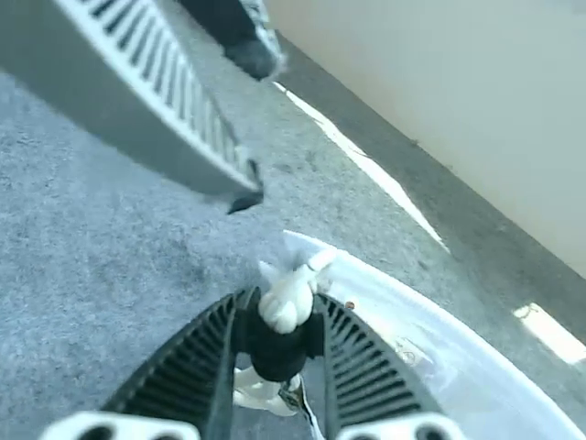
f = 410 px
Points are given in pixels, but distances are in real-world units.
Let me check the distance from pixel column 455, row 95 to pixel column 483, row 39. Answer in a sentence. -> I get 69 millimeters.
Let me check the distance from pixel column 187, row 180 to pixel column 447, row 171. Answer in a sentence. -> I get 509 millimeters.
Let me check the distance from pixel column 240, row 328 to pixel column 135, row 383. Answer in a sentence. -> I get 36 millimeters.
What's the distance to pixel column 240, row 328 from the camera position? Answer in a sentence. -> Pixel column 240, row 328 sits about 115 millimeters away.
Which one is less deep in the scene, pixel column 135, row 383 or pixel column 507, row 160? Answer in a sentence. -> Pretty sure it's pixel column 135, row 383.
